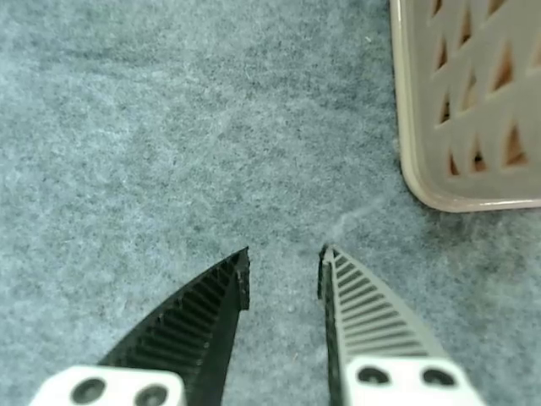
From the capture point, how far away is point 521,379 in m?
0.13

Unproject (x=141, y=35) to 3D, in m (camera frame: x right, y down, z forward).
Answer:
(-0.049, -0.064, 0.147)

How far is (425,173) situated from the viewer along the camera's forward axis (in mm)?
129

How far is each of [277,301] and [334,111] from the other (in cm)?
7.3

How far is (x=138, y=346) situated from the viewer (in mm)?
86

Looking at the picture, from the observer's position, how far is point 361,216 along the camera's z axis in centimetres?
13.9

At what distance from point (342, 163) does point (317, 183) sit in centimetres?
1.2

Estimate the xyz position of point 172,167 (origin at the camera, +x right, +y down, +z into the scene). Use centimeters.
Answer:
(-3.7, -1.3, 14.4)

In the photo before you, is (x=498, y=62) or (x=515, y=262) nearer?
(x=498, y=62)

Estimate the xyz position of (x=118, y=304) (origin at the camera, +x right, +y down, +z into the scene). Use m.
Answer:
(-0.057, 0.038, 0.145)

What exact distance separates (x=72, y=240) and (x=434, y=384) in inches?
5.18

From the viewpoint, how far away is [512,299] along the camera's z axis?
135 millimetres

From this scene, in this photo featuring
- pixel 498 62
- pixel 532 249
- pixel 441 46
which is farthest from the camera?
pixel 532 249

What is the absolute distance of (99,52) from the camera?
14.8 centimetres

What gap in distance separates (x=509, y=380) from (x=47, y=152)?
0.19 metres

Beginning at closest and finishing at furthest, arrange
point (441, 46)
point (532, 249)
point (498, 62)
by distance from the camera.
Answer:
point (498, 62), point (441, 46), point (532, 249)

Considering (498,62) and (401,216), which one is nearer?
(498,62)

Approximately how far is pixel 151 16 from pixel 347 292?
4.87 inches

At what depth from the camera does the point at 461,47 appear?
0.09 meters

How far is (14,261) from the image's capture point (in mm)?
148

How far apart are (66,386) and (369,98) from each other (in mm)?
125

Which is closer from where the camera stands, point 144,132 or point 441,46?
point 441,46

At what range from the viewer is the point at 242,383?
13.9 cm
